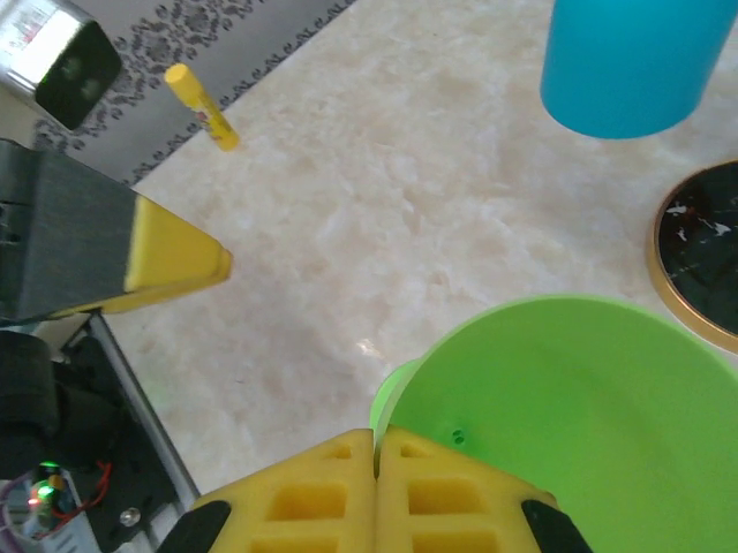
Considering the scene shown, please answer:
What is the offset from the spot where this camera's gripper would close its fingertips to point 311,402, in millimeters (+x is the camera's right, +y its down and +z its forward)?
(-48, 64, 277)

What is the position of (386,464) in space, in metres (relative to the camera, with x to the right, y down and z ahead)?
(0.003, 0.030, 0.074)

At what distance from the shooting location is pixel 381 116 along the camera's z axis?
1.601ft

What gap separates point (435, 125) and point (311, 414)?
30.6 cm

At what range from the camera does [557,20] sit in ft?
0.717

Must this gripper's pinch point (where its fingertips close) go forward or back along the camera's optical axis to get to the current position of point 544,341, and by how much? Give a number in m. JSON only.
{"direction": "forward", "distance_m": 0.028}

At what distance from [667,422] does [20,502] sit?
0.502 metres

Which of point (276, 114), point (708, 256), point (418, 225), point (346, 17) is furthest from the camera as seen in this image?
point (346, 17)

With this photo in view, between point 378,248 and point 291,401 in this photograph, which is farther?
point 378,248

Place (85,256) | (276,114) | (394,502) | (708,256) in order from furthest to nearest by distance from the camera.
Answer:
(276,114) > (708,256) > (85,256) > (394,502)

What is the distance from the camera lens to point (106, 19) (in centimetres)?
49.1

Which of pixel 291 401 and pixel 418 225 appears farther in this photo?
pixel 418 225

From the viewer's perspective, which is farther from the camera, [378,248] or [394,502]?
[378,248]

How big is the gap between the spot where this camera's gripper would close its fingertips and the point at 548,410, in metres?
0.067

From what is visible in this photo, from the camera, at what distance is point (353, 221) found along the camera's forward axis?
0.438 metres

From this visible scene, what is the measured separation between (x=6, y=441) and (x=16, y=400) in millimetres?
26

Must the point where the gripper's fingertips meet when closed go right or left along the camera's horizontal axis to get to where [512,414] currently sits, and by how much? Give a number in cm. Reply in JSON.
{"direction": "right", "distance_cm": 4.3}

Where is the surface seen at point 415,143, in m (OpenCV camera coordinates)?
(0.047, -0.140, 0.459)

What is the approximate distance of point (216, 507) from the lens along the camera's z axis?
62 mm

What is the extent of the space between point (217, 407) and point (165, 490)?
0.243ft

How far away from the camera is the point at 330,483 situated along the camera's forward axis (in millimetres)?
70

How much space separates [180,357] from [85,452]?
0.104 m

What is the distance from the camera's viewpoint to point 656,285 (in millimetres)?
332

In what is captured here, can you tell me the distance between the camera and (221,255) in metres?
0.191

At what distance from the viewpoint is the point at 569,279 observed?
1.173ft

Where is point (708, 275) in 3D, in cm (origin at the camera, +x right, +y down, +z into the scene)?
(23.6, -0.4, 31.1)

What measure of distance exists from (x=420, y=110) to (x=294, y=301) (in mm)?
241
